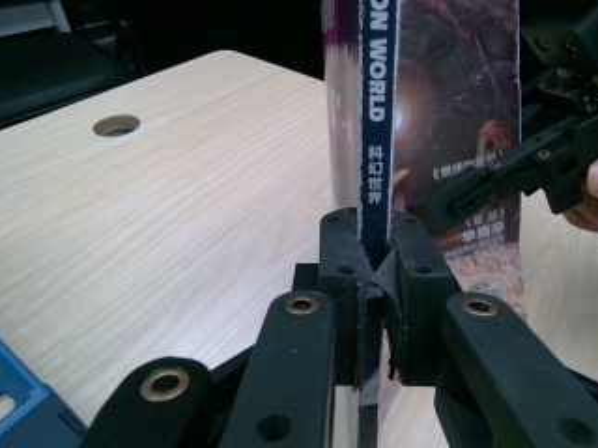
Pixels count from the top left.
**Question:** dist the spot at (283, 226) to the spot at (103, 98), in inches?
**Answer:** about 13.2 inches

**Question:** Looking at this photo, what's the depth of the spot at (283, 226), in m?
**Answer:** about 0.356 metres

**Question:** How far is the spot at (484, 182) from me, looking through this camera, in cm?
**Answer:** about 19.5 centimetres

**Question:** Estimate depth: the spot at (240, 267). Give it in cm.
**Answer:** about 32.1 centimetres

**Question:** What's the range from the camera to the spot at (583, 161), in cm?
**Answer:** about 18.4 centimetres

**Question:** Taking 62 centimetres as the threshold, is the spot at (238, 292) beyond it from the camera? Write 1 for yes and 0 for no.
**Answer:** 0

